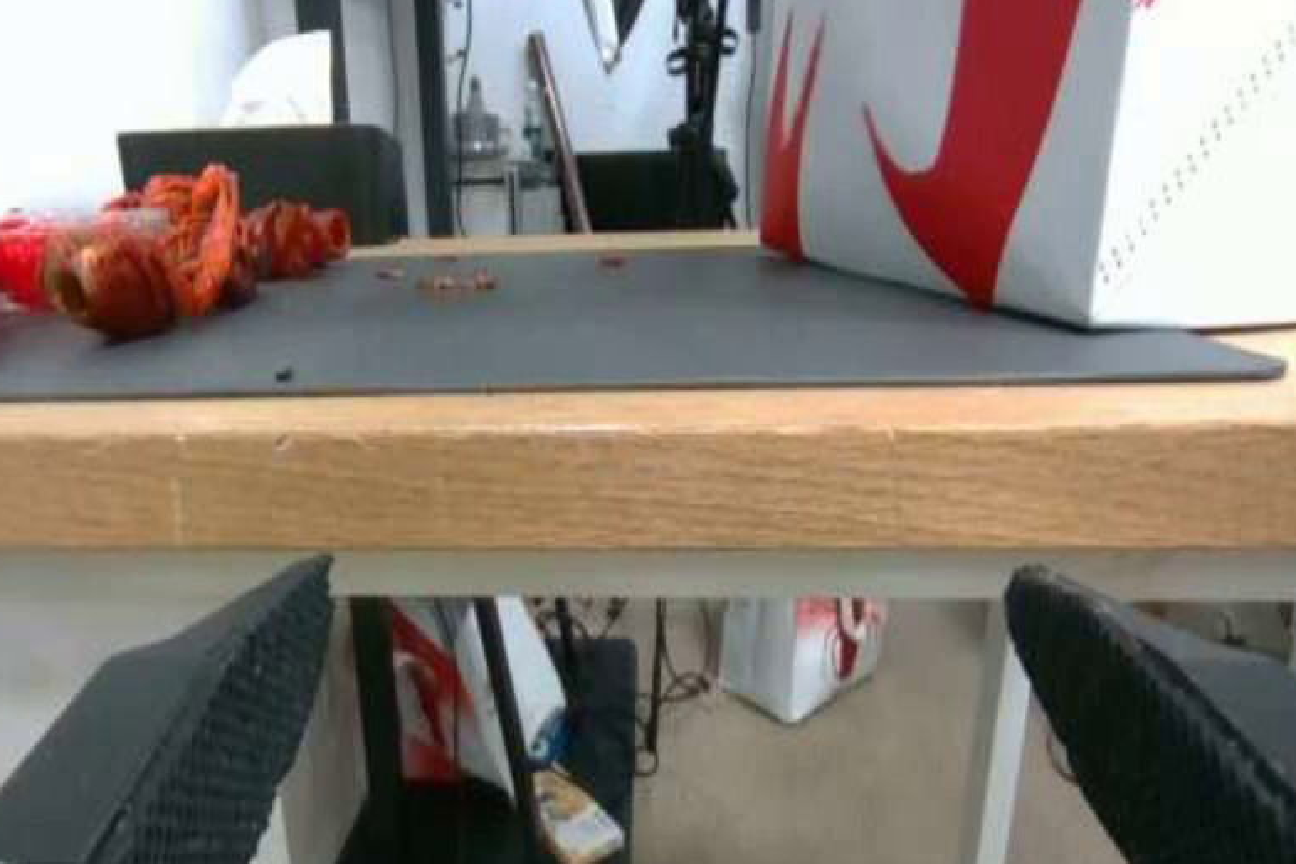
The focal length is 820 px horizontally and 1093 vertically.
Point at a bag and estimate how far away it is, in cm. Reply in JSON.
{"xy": [794, 651], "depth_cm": 154.2}
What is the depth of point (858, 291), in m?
0.35
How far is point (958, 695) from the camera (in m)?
1.69
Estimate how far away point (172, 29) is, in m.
0.80
